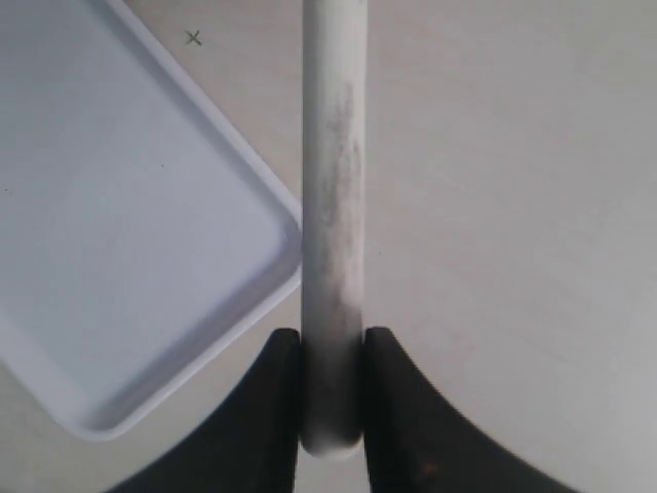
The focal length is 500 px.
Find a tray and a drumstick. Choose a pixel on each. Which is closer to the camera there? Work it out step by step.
Tray: at (278, 258), depth ≈ 26.5 cm
Drumstick: at (334, 205), depth ≈ 10.3 cm
Comparison: 10.3 < 26.5
Closer to the camera: drumstick
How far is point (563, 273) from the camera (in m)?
0.249
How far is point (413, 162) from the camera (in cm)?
24.9
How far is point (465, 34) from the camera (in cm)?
23.4
